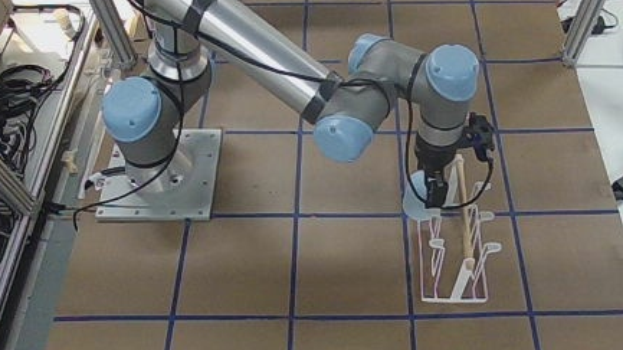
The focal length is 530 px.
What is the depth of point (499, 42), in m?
1.458
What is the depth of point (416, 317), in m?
1.060
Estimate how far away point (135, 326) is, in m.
1.057
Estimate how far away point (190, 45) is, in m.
0.996
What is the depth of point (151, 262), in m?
1.126
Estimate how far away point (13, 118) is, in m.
2.165
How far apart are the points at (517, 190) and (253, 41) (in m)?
0.737
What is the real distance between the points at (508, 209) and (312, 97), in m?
0.624
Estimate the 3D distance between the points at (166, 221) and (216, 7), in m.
0.591
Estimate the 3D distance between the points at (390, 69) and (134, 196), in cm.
68.9
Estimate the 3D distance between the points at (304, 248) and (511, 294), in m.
0.443
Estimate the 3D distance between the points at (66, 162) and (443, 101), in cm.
199.5
